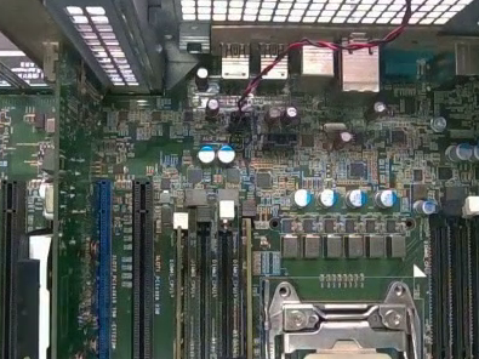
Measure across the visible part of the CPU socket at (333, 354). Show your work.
Physical size: about 7.4 cm
Edges: (271, 357), (422, 351)
Apparent size = sqrt((422 - 271)^2 + (357 - 351)^2) = 151 px
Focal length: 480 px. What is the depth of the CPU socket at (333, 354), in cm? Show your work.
Distance from the camera = focal length * physical size / apparent size = 480 * 7.4 / 151 = 23.5 cm
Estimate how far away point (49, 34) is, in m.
0.159
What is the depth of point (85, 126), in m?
0.192
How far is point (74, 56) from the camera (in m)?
0.176
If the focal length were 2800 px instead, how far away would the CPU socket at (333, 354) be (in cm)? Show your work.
Distance from the camera = focal length * physical size / apparent size = 2800 * 7.4 / 151 = 137.2 cm
